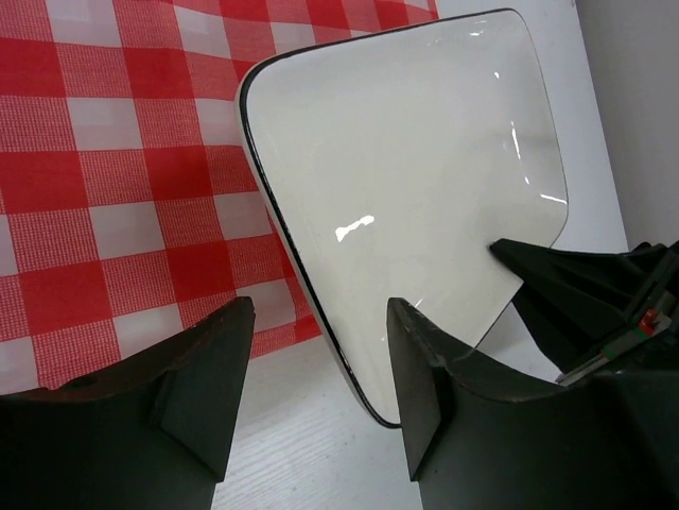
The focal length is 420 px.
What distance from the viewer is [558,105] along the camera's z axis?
51.0 centimetres

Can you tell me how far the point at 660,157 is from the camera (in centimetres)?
57.1

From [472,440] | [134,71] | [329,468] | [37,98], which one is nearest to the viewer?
[472,440]

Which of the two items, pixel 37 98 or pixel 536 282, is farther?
pixel 536 282

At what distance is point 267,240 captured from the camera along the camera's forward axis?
0.252m

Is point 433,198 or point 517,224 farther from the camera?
point 517,224

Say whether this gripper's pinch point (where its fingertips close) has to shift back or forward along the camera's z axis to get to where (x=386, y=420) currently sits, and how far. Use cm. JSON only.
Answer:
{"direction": "forward", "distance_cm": 1.9}

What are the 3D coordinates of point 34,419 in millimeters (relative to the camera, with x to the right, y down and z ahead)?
(-33, 17, 44)

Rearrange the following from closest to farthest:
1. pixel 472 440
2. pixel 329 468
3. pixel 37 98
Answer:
pixel 472 440
pixel 37 98
pixel 329 468

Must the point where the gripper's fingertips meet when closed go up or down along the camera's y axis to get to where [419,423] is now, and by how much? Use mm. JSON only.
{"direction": "down", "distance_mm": 22}

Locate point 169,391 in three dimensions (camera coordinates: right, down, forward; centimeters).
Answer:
(-3.2, 2.4, 7.5)

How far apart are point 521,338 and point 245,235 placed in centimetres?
29.9

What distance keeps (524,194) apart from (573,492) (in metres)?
0.274

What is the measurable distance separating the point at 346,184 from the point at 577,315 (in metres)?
0.157

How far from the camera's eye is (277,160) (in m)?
0.146

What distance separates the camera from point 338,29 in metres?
0.306

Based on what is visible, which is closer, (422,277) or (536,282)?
(422,277)

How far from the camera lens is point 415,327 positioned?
4.40 inches

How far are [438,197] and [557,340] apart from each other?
0.381 ft

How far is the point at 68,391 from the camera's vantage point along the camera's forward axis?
0.221 feet

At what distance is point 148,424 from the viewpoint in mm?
67

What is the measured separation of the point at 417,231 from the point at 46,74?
201 millimetres

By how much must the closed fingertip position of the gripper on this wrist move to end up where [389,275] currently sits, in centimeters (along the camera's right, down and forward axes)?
(2.8, -0.9, 4.3)

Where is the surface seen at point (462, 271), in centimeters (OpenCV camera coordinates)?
(6.7, 0.6, 23.4)

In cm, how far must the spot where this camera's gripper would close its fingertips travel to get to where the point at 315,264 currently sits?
1.8

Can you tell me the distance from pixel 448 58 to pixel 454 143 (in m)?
0.045

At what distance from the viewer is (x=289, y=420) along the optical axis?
0.857ft
